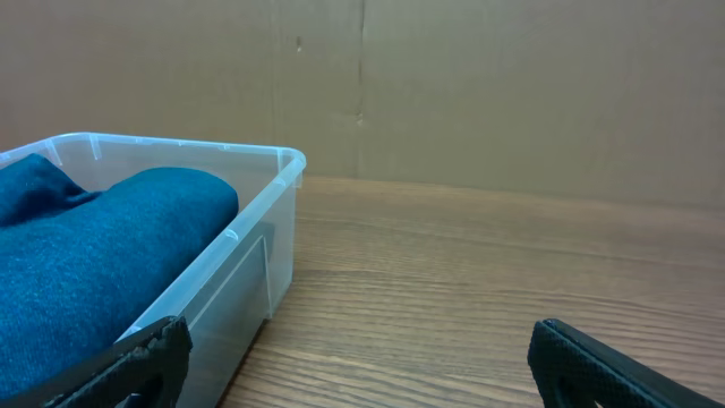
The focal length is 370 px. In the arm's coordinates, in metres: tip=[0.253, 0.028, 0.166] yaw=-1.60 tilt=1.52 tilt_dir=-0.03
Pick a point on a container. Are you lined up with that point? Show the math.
Container: pixel (244, 243)
Where the gripper would land if lowered vertically: below the image
Gap right in the image ≈ -0.074 m
Gap up in the image ≈ 0.130 m
Image right, in the arm's axes = (cos(yaw), sin(yaw)) = (cos(-1.60), sin(-1.60)) = (-0.029, -1.000)
Image up, in the arm's axes = (-sin(yaw), cos(yaw)) = (1.000, -0.029)
Move = gap right * image right + gap up * image up = -0.074 * (-0.029, -1.000) + 0.130 * (1.000, -0.029) = (0.132, 0.070) m
Target = tip + move = (0.253, 0.028) + (0.132, 0.070) = (0.385, 0.098) m
Distance to move = sqrt(0.132^2 + 0.070^2) = 0.149 m
Lined up (within 0.02 m)? 0.149 >= 0.02, so no
